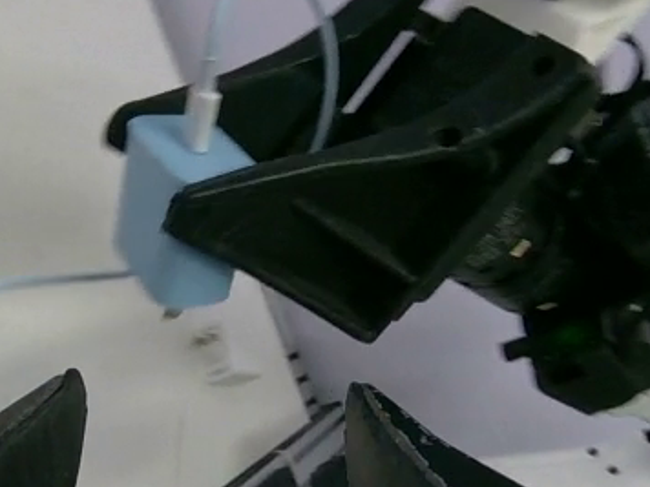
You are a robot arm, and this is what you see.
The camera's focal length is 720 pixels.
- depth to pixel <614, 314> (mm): 318
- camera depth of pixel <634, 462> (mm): 516
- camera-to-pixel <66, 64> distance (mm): 642
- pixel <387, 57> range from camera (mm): 265
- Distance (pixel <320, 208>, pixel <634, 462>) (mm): 417
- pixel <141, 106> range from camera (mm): 209
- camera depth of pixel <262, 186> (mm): 188
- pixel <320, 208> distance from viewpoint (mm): 201
